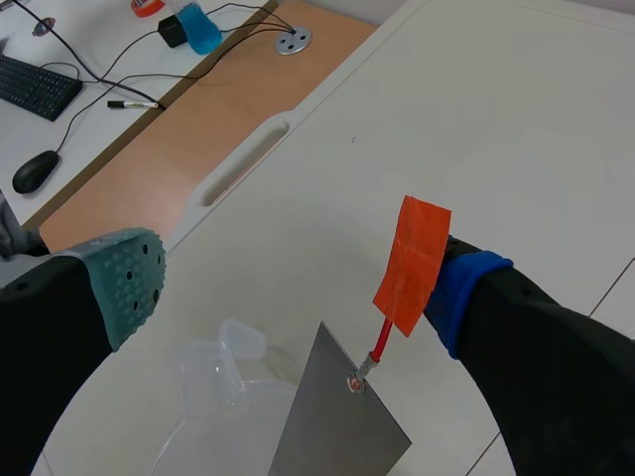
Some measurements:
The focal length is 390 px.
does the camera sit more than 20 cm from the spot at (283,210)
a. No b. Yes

b.

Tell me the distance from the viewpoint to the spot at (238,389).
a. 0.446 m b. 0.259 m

b.

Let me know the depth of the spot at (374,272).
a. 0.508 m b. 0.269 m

b.

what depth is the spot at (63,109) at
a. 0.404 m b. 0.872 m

b.

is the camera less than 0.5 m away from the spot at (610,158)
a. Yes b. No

a.

